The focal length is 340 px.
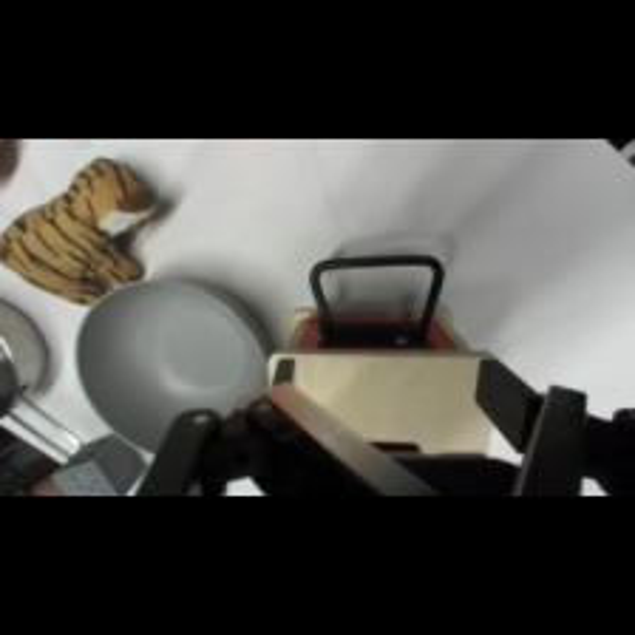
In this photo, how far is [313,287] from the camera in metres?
0.275

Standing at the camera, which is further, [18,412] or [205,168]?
[18,412]

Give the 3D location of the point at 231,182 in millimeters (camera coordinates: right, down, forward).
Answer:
(-77, -123, 301)

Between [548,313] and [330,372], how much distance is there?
0.225 m

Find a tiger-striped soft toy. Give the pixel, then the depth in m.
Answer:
(72, 233), 0.267 m

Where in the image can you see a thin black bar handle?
(375, 290)

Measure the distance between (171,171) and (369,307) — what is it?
0.216m

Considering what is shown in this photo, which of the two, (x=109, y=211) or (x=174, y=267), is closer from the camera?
(x=109, y=211)

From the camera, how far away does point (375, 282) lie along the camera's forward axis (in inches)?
12.54

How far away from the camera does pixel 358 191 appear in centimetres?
29.5

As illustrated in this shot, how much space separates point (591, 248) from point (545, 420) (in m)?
0.282

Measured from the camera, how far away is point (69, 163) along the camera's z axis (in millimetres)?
307

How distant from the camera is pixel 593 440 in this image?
0.103 meters

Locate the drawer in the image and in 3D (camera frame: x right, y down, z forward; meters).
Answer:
(381, 384), at (0.042, 0.042, 0.229)

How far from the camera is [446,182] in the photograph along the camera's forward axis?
28.8cm

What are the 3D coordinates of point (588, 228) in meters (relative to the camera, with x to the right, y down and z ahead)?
(0.228, -0.079, 0.290)

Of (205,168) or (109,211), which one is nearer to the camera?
(109,211)

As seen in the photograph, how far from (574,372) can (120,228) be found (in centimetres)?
42.7

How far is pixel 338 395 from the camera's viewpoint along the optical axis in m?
0.234

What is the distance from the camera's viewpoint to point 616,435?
101mm
